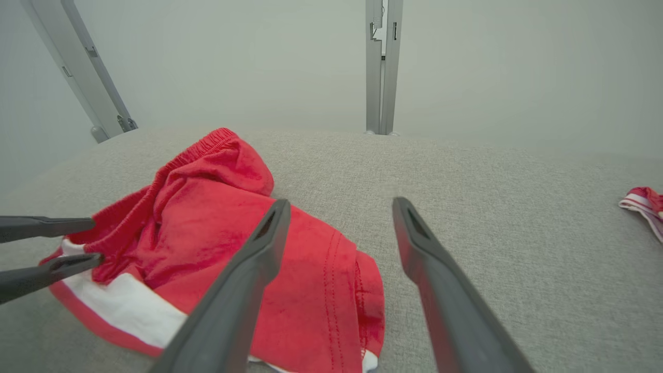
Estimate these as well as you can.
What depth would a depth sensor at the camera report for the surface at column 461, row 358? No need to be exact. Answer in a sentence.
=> The surface at column 461, row 358 sits 0.05 metres from the camera.
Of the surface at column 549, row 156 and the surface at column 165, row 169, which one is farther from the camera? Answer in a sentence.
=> Of the two, the surface at column 165, row 169 and the surface at column 549, row 156, the farther is the surface at column 549, row 156.
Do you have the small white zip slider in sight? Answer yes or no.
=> No.
